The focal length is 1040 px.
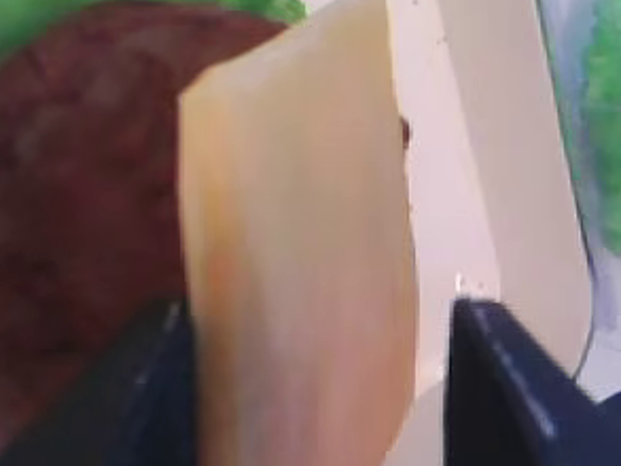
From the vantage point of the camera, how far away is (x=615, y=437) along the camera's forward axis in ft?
0.29

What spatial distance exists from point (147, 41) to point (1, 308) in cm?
4.7

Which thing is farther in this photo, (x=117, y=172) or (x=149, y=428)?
(x=117, y=172)

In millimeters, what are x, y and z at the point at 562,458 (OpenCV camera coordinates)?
(20, 18, 85)

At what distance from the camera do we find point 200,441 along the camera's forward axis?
0.377 feet

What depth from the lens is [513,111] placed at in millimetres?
258

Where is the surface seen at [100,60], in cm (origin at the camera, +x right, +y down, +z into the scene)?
(-3.3, -2.7, 16.1)

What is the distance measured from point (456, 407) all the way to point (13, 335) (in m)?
0.08

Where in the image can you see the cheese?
(299,339)

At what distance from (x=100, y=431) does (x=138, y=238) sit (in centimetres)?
8.4

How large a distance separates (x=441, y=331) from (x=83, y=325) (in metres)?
0.13

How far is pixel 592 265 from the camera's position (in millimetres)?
273

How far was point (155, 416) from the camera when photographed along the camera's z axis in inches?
3.82

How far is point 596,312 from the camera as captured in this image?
302 mm

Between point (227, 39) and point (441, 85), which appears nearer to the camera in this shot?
point (227, 39)

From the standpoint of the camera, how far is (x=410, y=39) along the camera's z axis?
24.8cm

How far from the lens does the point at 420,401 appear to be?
0.904 feet
